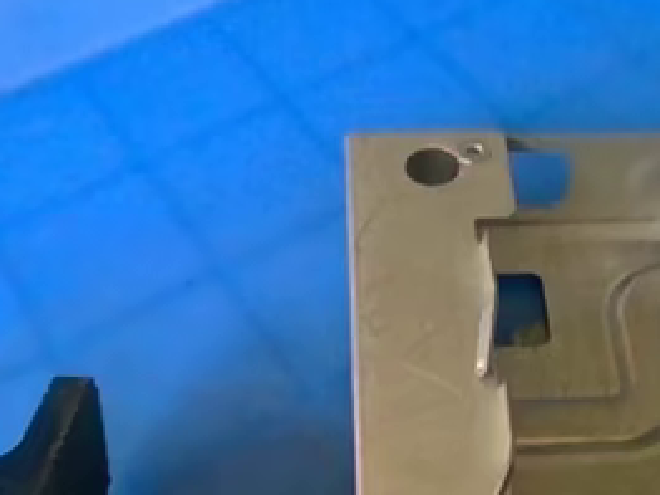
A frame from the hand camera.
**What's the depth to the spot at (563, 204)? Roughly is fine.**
176 mm.

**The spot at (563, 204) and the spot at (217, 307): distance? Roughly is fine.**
58 mm.

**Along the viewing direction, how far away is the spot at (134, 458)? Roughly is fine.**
164 mm.

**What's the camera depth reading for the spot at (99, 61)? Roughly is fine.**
218 mm.

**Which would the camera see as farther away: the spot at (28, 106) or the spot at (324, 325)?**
The spot at (28, 106).

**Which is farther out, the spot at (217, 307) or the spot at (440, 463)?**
The spot at (217, 307).

